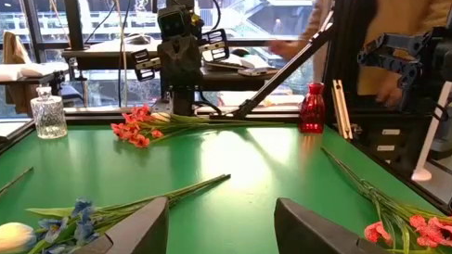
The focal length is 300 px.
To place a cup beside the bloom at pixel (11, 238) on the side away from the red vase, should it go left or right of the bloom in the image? left
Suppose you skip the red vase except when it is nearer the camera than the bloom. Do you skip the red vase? yes
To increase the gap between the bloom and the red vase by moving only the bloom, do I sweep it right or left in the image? left
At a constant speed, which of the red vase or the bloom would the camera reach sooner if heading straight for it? the bloom
